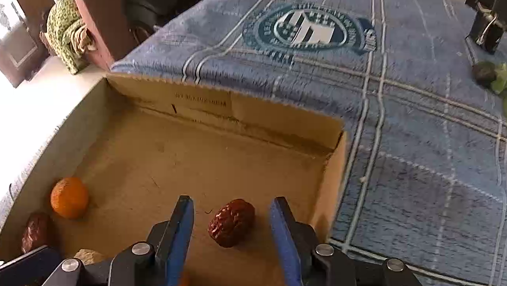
Compute the norm of the vector from the cardboard box seen at (234, 107) to the blanket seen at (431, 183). Use centimetres. Format: JSON
Answer:
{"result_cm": 15.4}
Along the viewing direction, how far away is the cardboard box in centimetres? Format: JSON
Answer:
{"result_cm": 16.0}
Determine the physical width of the wrinkled red date. Use centimetres. Format: JSON
Answer:
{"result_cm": 2.9}
What distance is there between the blue checked cloth seen at (431, 143) and the wrinkled red date seen at (231, 221) in centimetres? Format: JSON
Answer:
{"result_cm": 16.3}
